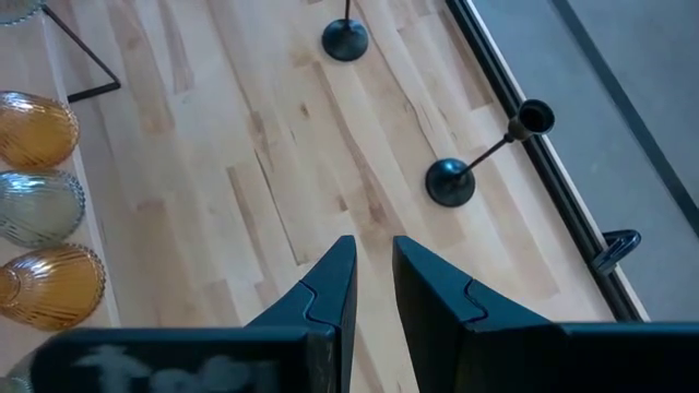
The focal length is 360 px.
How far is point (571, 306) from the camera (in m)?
0.461
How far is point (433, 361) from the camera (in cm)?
7.5
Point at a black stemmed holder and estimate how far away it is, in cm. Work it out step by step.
Pixel: (345, 36)
Opposite edges: (332, 57), (359, 21)
Apparent span = √((359 - 332)² + (57 - 21)²) = 45 px
True span ≈ 6.9 cm
Depth = focal length × true span / apparent span = 360 × 6.9 / 45 = 55.2 cm
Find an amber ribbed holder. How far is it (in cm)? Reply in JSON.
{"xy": [39, 132], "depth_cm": 29.8}
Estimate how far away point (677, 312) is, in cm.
131.7
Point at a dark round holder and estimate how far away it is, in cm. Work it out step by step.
Pixel: (450, 185)
Opposite edges: (432, 164), (468, 200)
Apparent span = √((468 - 432)² + (200 - 164)²) = 51 px
True span ≈ 6.7 cm
Depth = focal length × true span / apparent span = 360 × 6.7 / 51 = 47.3 cm
